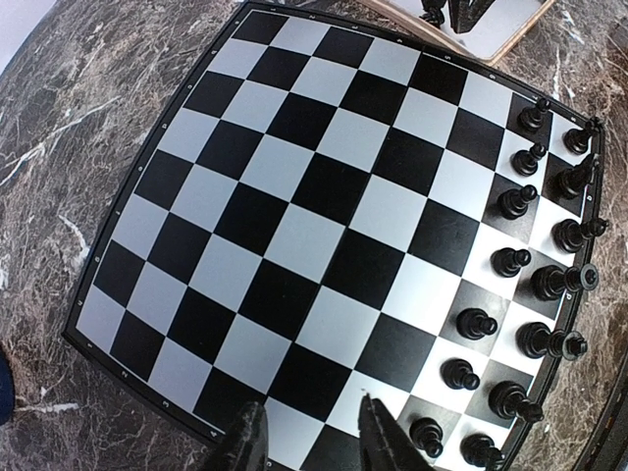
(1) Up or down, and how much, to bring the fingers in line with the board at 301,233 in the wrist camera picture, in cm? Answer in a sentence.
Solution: Go 1.9 centimetres up.
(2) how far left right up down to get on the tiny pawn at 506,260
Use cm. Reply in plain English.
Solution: 9.7 centimetres to the right and 1.7 centimetres up to line up with the tiny pawn at 506,260.
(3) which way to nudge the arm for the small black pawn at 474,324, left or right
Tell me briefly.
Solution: Going by the photo, right.
